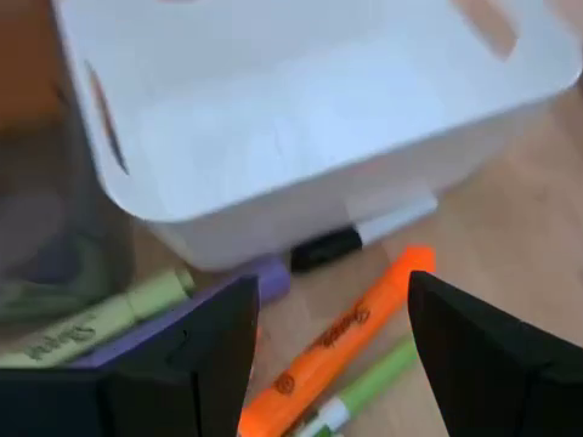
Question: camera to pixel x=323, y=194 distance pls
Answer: About 5.9 in from the camera.

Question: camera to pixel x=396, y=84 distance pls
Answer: About 9.8 in from the camera.

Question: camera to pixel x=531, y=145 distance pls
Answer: About 9.4 in from the camera.

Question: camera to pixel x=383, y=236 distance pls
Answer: About 8.2 in from the camera.

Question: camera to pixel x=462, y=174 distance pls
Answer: About 7.8 in from the camera.

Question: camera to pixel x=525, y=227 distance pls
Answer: About 8.5 in from the camera.

